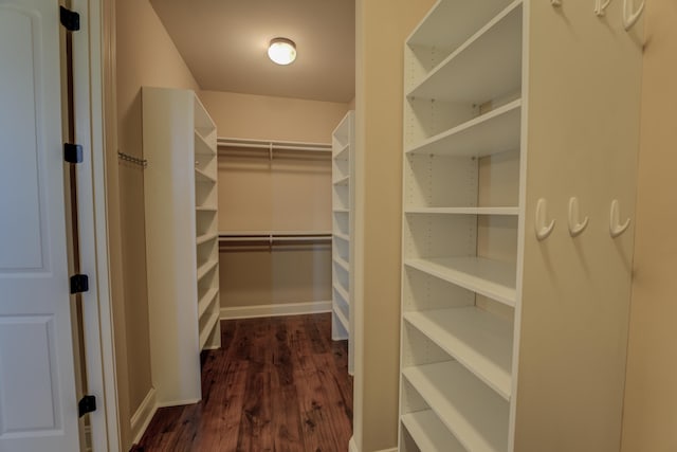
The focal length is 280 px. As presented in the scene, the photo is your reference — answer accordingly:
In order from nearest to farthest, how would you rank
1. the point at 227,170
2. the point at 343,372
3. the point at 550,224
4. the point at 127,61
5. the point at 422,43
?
1. the point at 550,224
2. the point at 422,43
3. the point at 127,61
4. the point at 343,372
5. the point at 227,170

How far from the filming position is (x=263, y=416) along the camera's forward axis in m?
1.79

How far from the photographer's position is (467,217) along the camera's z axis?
55.0 inches

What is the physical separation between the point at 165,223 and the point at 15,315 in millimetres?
778

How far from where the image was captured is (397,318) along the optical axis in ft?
4.58

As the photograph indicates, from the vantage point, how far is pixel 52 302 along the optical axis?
4.31 ft

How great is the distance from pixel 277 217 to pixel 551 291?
3003 millimetres

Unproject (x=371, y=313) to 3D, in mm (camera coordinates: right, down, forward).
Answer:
(160, 423, 1366)

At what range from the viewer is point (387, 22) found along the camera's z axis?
130 centimetres

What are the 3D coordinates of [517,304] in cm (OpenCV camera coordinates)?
(47, 21, 74)

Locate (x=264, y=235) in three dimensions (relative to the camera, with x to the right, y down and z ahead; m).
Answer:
(-0.83, 0.11, 3.20)

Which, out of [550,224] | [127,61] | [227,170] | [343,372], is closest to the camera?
[550,224]

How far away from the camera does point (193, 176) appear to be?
186 cm

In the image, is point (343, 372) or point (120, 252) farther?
point (343, 372)

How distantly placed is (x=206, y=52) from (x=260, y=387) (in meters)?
2.76

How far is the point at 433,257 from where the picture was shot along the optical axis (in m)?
1.36

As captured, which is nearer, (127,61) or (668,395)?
(668,395)

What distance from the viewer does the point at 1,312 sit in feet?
4.27

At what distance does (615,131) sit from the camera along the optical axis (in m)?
0.79

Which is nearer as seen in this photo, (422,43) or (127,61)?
(422,43)

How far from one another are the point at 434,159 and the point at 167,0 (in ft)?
6.65

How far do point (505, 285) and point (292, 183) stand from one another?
2.85m

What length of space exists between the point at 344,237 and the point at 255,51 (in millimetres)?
1774
